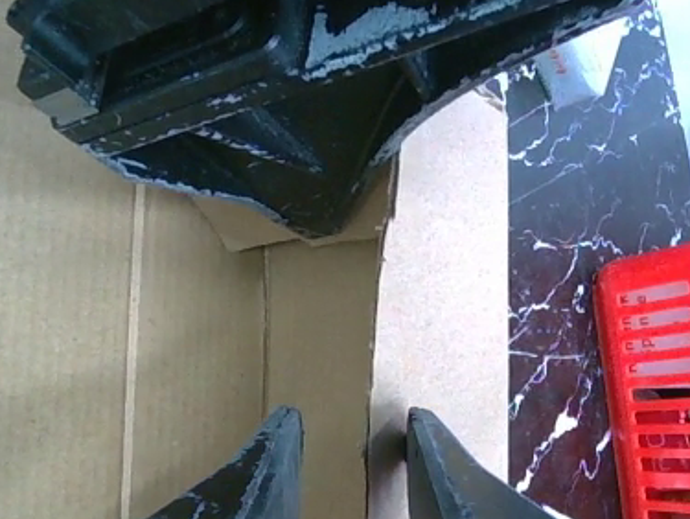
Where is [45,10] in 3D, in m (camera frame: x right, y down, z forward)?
(-0.045, -0.037, 0.113)

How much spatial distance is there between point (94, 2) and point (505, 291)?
0.114m

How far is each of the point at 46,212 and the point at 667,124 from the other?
0.541 metres

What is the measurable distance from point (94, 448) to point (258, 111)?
0.335 ft

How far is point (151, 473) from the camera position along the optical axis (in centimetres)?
19.9

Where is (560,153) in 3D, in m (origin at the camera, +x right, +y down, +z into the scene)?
(0.128, -0.062, 0.432)

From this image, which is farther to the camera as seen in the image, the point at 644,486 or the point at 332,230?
the point at 644,486

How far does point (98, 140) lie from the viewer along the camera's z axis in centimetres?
13.4

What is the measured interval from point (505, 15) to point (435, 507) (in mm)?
67

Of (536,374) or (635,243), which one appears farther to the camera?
(635,243)

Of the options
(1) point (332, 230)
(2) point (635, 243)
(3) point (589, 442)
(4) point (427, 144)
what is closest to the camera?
(4) point (427, 144)

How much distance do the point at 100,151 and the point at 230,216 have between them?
8.3 centimetres

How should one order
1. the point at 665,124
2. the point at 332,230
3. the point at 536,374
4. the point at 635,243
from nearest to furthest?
the point at 332,230 → the point at 536,374 → the point at 635,243 → the point at 665,124

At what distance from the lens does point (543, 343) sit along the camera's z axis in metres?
0.386

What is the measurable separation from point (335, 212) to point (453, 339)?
0.143ft

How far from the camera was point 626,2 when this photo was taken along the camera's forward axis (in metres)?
0.097

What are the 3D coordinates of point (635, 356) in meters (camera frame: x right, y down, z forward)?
(0.171, 0.057, 0.415)

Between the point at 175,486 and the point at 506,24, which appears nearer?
the point at 506,24

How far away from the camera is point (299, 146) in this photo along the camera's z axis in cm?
15.7

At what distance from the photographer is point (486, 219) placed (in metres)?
0.178

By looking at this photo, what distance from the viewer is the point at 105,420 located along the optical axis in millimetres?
192

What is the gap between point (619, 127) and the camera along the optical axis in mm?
510

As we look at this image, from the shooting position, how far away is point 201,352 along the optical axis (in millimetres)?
219
